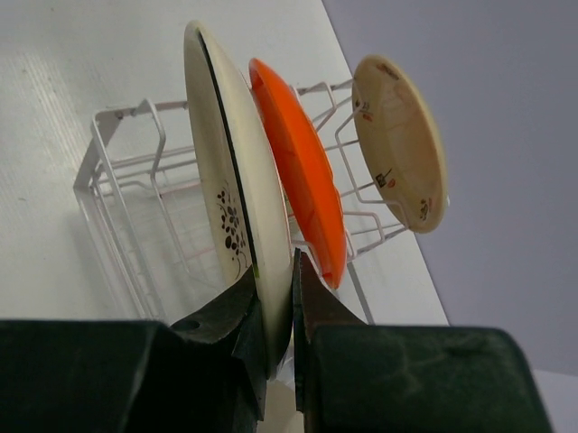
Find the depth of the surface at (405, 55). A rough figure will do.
That's 24 inches.
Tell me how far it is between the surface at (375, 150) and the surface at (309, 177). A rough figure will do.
Around 8 inches, point to point.
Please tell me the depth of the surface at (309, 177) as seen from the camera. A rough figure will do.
Roughly 6 inches from the viewpoint.
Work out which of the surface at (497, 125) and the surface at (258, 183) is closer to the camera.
Going with the surface at (258, 183).
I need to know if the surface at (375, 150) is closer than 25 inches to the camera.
yes
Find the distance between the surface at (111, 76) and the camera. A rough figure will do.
About 18 inches.
